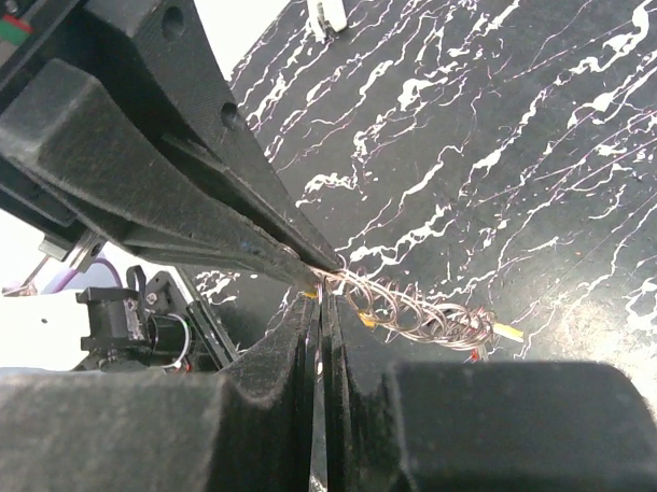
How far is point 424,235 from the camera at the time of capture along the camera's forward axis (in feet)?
1.410

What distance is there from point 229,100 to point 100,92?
0.043 meters

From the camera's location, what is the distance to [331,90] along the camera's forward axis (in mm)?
526

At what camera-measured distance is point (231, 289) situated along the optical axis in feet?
1.711

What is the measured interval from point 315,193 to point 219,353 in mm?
221

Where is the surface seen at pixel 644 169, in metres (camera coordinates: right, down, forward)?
(0.271, -0.066, 0.358)

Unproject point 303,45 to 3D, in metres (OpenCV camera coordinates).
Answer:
(-0.034, -0.267, 0.565)

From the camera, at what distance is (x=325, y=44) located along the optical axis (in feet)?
1.798

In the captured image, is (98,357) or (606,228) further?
(98,357)

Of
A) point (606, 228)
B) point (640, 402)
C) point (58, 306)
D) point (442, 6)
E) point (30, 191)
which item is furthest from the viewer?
point (442, 6)

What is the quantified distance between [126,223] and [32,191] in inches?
1.63

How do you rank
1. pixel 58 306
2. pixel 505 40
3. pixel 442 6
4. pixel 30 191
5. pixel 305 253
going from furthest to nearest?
pixel 442 6
pixel 505 40
pixel 58 306
pixel 305 253
pixel 30 191

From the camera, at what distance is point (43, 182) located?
0.319 feet

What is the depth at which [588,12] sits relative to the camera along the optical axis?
0.411 m

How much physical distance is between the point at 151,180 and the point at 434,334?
13.1 centimetres

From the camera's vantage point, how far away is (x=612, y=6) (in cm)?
40.2

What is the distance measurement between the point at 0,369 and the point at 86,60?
1.183 feet

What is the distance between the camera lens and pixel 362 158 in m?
0.483

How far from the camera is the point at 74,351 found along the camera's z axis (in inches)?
15.07

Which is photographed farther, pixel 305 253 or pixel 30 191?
pixel 305 253

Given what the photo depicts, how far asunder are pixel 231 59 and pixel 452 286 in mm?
462

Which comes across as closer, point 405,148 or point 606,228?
point 606,228

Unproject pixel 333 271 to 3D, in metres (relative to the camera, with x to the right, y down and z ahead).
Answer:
(0.002, 0.010, 0.170)
